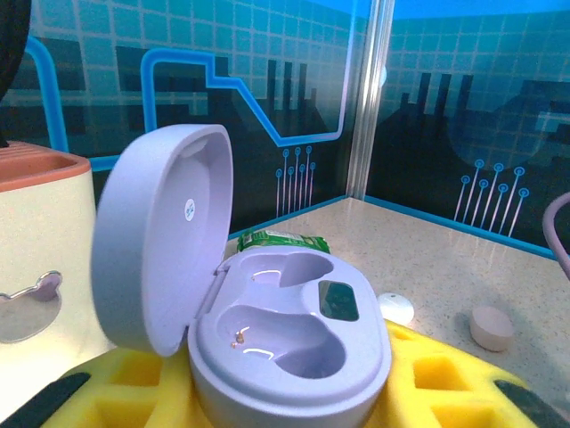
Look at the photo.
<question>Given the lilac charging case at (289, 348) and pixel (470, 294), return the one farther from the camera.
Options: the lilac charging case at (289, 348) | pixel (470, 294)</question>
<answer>pixel (470, 294)</answer>
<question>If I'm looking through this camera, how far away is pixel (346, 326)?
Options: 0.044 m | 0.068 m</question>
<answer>0.068 m</answer>
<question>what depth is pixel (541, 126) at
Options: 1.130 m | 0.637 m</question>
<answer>0.637 m</answer>
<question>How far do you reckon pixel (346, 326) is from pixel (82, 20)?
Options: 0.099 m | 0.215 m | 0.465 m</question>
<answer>0.465 m</answer>
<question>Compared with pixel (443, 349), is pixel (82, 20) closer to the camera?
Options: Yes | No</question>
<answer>No</answer>
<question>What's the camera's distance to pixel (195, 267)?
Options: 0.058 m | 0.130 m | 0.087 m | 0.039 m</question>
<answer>0.087 m</answer>
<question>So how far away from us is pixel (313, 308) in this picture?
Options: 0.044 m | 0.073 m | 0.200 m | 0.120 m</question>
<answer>0.073 m</answer>
